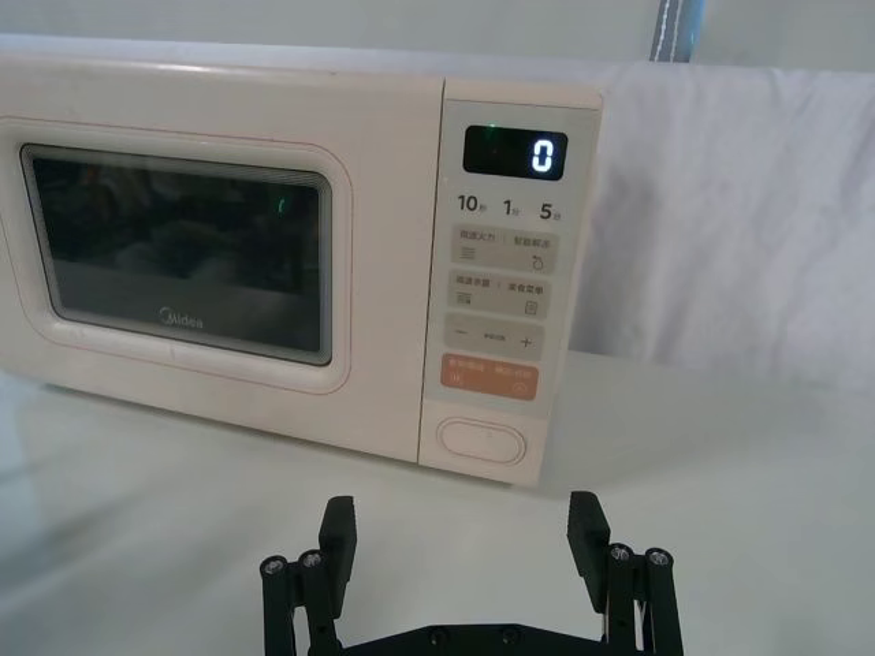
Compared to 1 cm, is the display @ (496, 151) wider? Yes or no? Yes
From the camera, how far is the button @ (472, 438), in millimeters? The button @ (472, 438) sits about 348 mm away.
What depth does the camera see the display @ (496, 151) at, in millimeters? I'd estimate 281 mm.
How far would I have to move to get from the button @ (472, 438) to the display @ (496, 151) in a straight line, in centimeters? Best guess: 17.6 cm.
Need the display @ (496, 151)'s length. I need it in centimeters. 5.3 cm.
